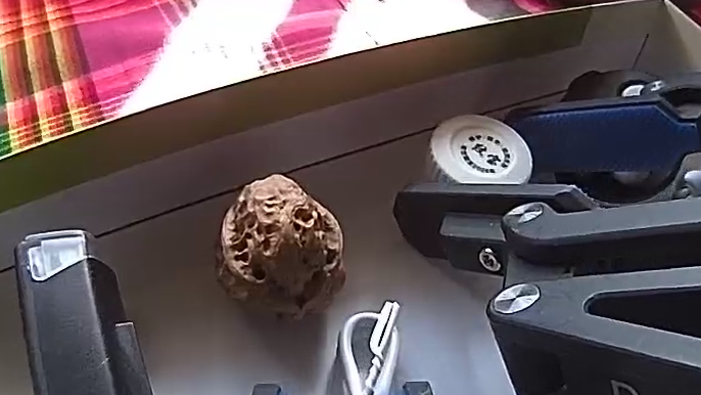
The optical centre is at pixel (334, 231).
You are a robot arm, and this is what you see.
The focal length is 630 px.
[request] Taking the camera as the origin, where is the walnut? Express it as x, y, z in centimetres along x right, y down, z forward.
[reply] (-1.1, 0.4, 12.1)
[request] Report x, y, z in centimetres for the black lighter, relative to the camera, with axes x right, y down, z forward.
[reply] (-4.5, 2.5, 10.2)
